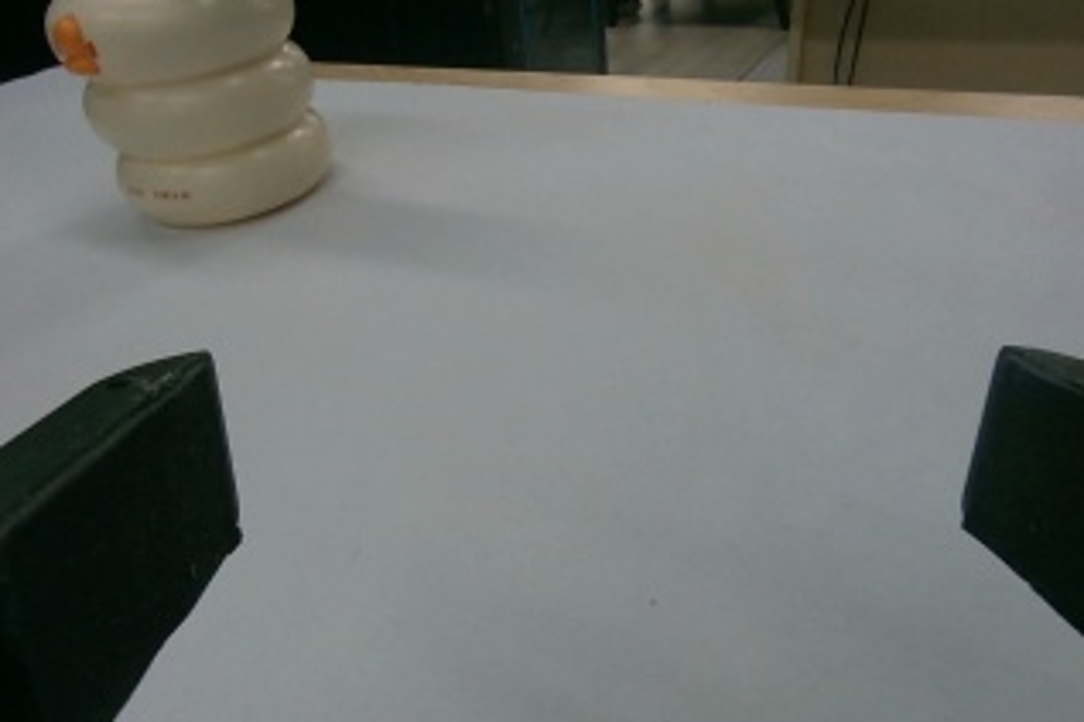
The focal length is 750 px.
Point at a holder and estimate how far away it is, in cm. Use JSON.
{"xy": [196, 111], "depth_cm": 31.5}
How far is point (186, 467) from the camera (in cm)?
8.0
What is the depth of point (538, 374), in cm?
23.6
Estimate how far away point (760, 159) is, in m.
0.346
